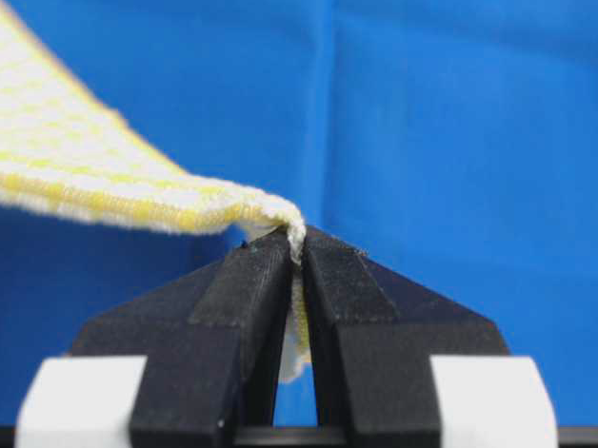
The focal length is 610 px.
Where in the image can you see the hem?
(140, 202)

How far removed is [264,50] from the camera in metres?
0.328

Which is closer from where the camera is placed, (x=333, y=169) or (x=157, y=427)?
(x=157, y=427)

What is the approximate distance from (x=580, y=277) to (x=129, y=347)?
0.997 ft

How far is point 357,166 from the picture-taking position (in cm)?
31.8

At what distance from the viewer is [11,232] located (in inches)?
10.74

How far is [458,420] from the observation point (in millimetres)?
72

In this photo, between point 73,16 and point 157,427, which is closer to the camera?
point 157,427

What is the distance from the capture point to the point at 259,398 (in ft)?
0.398

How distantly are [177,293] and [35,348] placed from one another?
0.617ft

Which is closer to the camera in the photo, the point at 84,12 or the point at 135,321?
the point at 135,321

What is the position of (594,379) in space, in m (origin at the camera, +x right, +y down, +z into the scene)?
(0.154, 0.081, 0.316)

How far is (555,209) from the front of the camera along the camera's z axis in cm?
34.0

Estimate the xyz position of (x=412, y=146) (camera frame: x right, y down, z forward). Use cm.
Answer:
(6.2, -4.2, 33.0)

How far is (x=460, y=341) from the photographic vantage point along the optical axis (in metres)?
0.090

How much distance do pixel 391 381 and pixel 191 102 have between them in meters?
0.251

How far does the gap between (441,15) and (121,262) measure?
232 mm

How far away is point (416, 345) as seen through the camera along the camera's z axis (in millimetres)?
89
